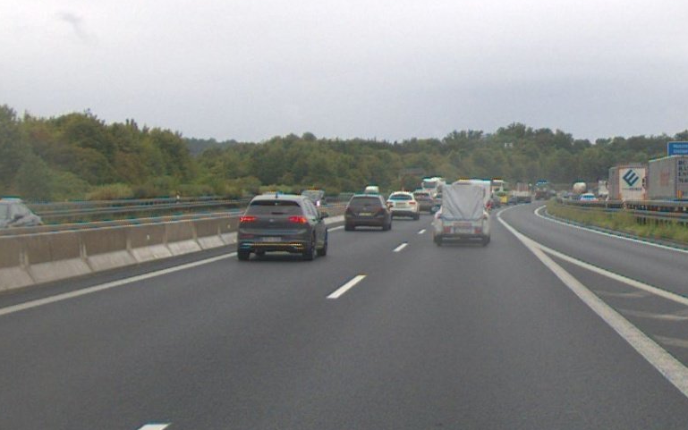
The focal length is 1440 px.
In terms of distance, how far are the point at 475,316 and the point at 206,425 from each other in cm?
887

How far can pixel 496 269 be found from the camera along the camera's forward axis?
97.5 ft

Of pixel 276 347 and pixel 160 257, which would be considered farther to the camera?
pixel 160 257

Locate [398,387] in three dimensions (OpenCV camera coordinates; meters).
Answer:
(0.44, 1.33, 11.74)

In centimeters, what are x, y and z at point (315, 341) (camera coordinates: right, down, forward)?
(-29, 127, 1526)

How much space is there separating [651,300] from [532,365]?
319 inches

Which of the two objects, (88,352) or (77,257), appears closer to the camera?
(88,352)

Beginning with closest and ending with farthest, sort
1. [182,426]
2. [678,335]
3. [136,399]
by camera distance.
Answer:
1. [182,426]
2. [136,399]
3. [678,335]

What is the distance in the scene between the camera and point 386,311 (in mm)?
19271

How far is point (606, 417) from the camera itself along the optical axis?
991cm

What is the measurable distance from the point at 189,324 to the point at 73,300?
13.0ft

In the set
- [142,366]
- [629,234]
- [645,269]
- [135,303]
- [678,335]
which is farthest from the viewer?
[629,234]

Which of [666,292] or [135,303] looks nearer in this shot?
[135,303]

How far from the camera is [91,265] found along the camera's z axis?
26.8 metres

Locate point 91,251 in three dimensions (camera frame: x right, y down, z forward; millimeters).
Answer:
(-4629, 644, 27377)

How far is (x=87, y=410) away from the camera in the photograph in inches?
414

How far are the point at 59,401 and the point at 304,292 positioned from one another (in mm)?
11682

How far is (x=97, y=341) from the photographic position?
1541 cm

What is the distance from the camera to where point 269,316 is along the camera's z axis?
18185mm

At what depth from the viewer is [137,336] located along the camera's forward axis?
15.7 meters

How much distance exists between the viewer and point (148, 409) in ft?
34.3

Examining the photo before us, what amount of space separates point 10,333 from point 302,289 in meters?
7.99

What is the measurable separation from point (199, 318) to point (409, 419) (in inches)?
326
